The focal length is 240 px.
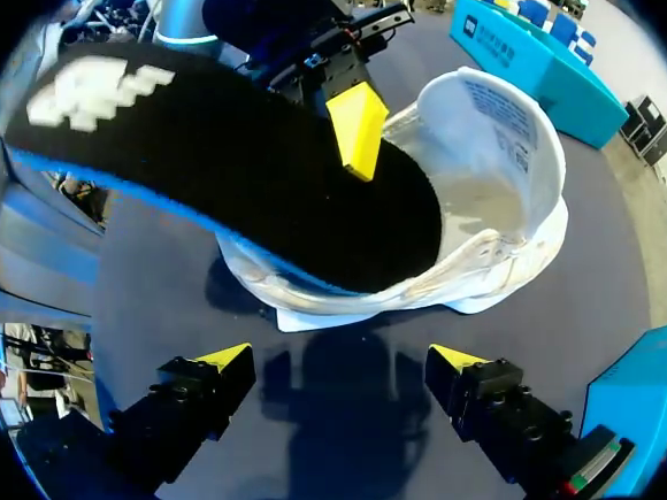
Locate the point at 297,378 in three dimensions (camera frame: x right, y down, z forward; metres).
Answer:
(-0.029, 0.102, 0.171)

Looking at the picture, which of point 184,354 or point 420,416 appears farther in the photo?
point 184,354

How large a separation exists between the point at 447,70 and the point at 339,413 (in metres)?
0.51

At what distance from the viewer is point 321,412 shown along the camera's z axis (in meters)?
0.16

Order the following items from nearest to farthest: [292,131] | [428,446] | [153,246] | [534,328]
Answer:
1. [292,131]
2. [428,446]
3. [534,328]
4. [153,246]

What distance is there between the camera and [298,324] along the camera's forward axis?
0.17 metres

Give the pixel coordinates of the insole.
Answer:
(234,175)

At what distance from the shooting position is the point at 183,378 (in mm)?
57

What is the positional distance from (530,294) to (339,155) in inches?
8.84

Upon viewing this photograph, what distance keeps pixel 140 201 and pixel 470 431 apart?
38.3 centimetres

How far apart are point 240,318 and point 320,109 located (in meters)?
0.17

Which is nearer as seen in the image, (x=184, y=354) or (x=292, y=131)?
(x=292, y=131)

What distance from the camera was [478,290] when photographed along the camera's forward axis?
13.8 cm

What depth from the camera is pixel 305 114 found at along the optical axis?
0.09 metres

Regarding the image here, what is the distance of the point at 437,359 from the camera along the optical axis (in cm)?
9.7

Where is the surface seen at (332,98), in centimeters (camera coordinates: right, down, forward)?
(-0.1, -6.8, 9.3)

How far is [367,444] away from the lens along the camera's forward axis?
0.486 feet

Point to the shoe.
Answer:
[498, 197]

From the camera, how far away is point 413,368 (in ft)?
0.55
